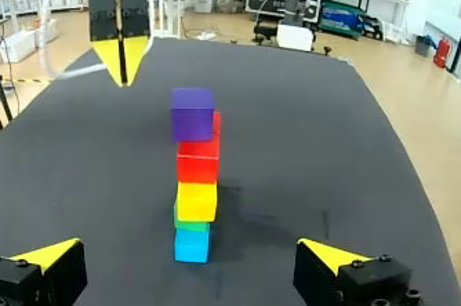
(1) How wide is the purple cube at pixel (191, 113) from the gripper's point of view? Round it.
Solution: 3 cm, roughly.
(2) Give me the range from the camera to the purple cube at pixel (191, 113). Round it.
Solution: 21 cm.
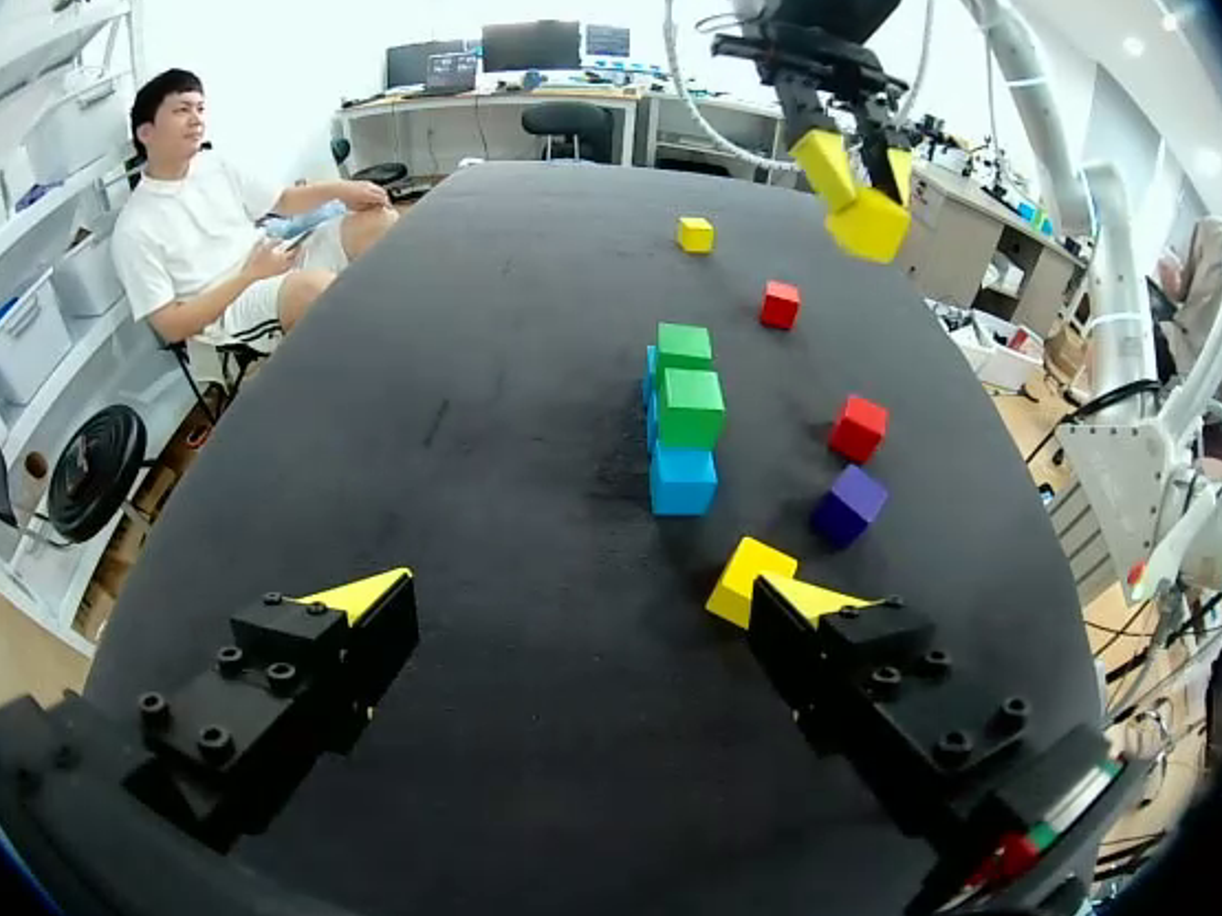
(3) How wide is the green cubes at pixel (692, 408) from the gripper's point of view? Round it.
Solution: 3 cm, roughly.
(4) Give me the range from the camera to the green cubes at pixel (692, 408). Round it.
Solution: 22 cm.
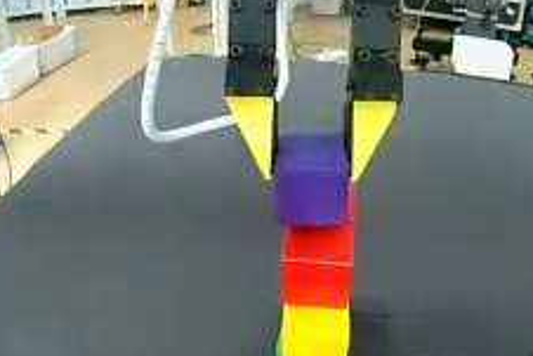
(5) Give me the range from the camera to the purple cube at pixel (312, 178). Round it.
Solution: 20 cm.
